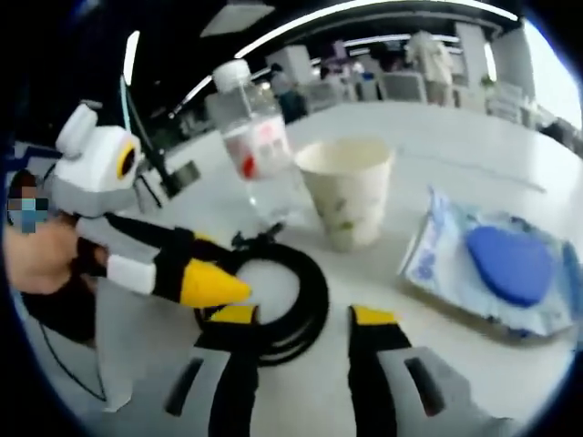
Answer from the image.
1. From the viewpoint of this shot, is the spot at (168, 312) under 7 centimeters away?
Nope
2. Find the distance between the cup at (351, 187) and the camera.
11.2 centimeters
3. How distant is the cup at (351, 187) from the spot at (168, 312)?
21.2 centimeters
